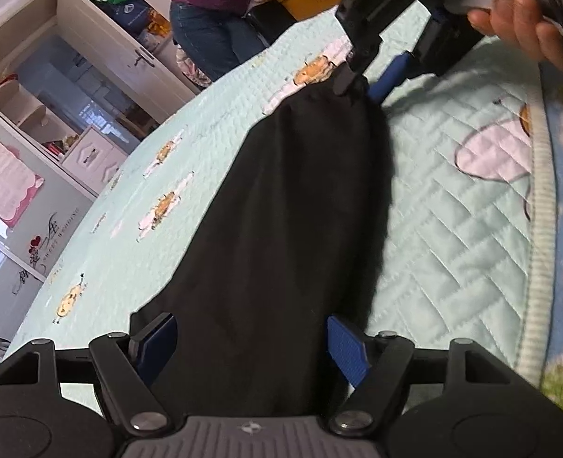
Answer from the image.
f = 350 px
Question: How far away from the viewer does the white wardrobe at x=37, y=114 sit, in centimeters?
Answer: Somewhere near 225.6 centimeters.

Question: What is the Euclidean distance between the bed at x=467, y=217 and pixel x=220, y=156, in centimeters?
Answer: 42.5 centimeters

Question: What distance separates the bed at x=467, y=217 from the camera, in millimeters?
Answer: Maybe 166 millimeters.

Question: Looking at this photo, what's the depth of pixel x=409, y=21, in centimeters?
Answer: 37.0 centimeters from the camera.

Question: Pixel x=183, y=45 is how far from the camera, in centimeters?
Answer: 130.2 centimeters.

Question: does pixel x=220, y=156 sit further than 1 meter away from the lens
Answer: no

